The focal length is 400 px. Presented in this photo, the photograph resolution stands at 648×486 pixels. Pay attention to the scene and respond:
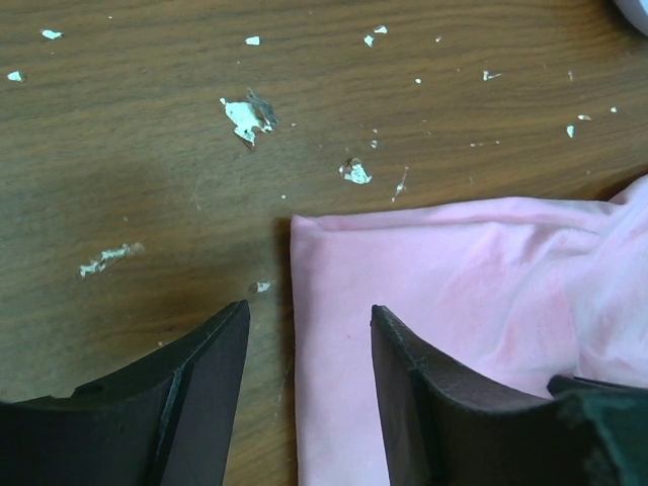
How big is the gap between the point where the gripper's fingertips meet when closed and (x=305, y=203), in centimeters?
7.3

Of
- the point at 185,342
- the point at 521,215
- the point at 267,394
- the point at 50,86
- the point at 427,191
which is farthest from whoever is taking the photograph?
the point at 521,215

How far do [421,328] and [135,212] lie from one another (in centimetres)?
16.4

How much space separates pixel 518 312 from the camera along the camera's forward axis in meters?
0.257

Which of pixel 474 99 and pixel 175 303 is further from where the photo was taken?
pixel 474 99

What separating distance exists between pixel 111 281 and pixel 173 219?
37 millimetres

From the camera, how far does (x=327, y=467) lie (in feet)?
0.678

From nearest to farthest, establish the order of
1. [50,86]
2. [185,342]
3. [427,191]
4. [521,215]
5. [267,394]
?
[185,342] → [50,86] → [267,394] → [427,191] → [521,215]

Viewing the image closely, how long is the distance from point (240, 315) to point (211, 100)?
103mm

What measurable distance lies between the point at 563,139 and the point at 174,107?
0.267 m

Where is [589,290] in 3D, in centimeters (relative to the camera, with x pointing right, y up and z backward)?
(19.8, -3.3, -29.8)

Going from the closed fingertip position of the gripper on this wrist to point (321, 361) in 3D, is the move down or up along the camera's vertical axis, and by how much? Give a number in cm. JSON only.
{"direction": "down", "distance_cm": 3.2}

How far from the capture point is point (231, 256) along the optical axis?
0.190m

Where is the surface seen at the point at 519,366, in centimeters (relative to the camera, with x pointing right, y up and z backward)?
(12.7, -8.0, -26.3)

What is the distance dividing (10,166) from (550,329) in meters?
0.312

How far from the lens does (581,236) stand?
0.260 m

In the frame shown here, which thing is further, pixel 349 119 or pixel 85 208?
pixel 349 119

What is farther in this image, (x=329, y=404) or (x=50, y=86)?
(x=329, y=404)

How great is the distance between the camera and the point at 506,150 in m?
0.263

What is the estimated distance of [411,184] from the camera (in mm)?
232

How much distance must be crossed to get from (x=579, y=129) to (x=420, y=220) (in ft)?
0.551

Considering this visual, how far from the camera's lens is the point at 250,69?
18.5cm

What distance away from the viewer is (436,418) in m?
0.062

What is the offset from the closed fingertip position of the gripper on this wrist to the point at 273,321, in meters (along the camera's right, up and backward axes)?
(-0.021, -0.014, -0.055)

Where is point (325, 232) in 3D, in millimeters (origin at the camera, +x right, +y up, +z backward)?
(-2, 6, -185)

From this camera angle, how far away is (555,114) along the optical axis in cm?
28.1

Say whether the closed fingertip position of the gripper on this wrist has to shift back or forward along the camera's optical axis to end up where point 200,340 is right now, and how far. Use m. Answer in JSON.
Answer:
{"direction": "back", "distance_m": 0.046}
